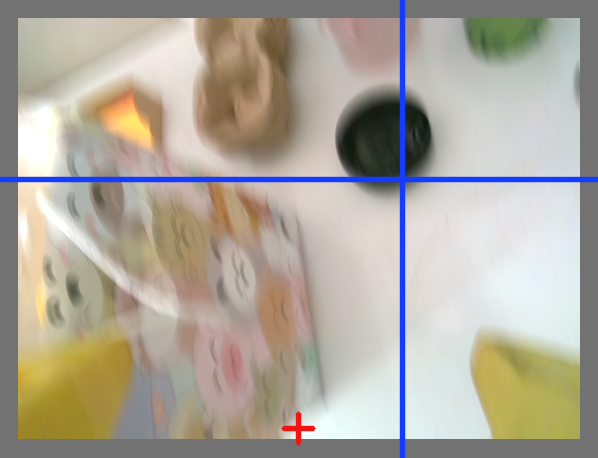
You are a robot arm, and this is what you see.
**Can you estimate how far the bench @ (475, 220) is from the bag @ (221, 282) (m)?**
0.236 m

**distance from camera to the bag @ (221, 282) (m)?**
0.234 m

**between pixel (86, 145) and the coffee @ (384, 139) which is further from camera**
the coffee @ (384, 139)

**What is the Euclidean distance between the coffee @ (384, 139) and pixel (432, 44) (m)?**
0.127 m

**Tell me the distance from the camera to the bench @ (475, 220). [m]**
0.318 m

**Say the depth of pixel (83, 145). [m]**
0.174 m

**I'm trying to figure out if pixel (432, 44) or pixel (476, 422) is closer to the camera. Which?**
pixel (476, 422)

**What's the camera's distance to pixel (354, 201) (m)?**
0.374 m

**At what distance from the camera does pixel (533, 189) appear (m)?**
0.302 m

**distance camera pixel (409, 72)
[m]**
0.377 m

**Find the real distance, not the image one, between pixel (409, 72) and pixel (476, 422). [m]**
0.347 m

